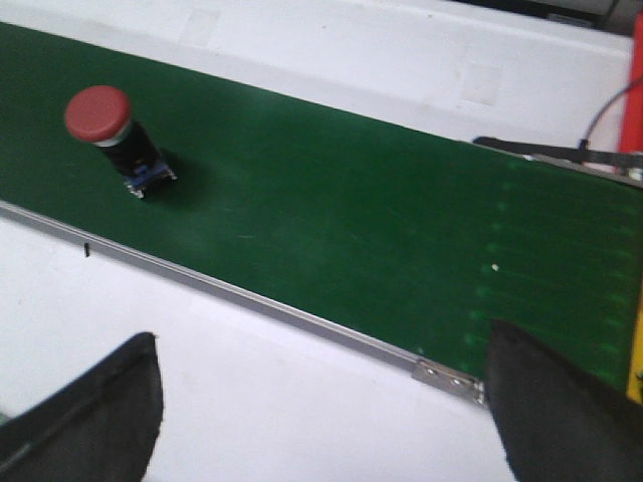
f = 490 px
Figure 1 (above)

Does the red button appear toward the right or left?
left
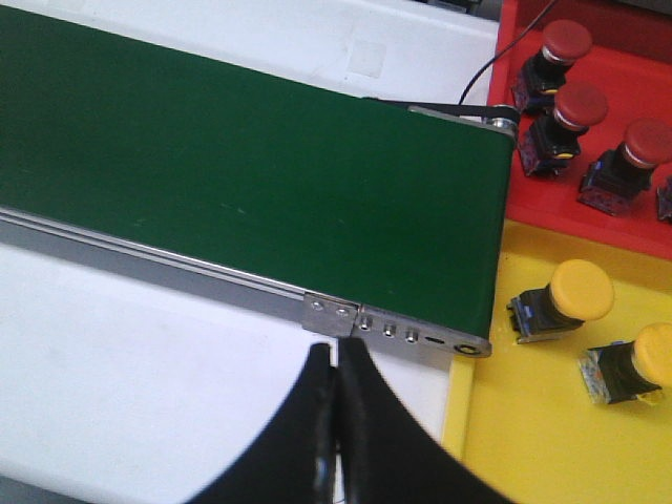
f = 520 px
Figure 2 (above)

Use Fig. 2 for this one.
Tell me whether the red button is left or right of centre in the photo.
right
